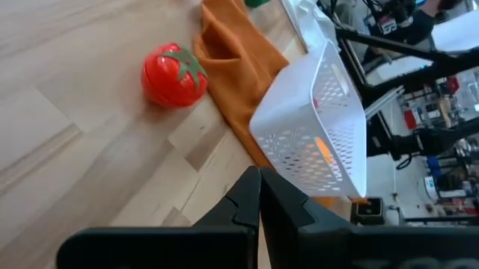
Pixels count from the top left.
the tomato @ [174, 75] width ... 53 mm
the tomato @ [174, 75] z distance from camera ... 186 mm
